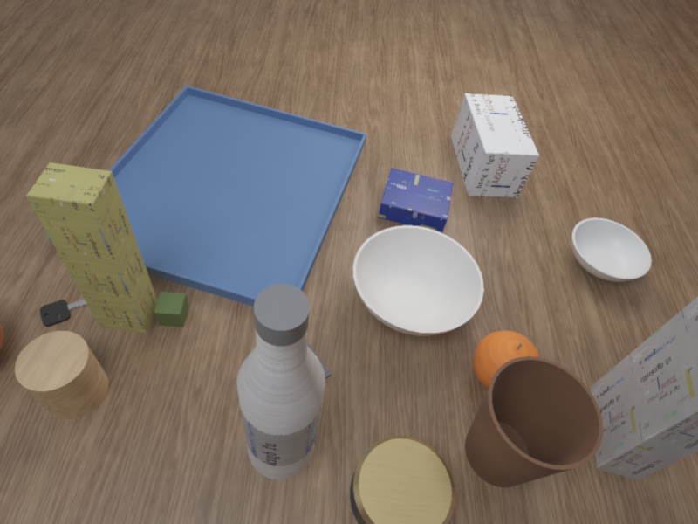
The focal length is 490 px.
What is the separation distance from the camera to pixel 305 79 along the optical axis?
811 mm

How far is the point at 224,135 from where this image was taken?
69.6cm

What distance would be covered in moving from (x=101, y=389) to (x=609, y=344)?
1.733 feet

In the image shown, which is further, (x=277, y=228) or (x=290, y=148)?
(x=290, y=148)

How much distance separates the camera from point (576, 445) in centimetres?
39.5

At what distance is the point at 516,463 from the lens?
372mm

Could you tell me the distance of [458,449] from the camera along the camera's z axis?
46.2 cm

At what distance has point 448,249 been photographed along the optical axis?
0.57 meters

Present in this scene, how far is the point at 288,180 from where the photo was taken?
0.66 meters

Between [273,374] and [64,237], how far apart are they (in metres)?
0.22

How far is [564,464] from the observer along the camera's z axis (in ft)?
1.26

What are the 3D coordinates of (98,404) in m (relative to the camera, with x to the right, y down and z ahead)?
(-0.229, 0.130, 0.449)

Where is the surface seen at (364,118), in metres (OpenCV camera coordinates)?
(0.024, -0.222, 0.762)

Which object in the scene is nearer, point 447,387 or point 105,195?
point 105,195

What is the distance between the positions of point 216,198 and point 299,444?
0.36 meters

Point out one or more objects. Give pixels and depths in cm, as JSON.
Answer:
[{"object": "bowl", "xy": [610, 250], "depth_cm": 63.8}, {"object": "tray", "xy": [234, 193], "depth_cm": 62.9}, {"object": "box", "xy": [96, 244], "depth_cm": 39.0}]

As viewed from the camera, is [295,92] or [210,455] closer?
[210,455]

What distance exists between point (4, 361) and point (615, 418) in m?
0.57
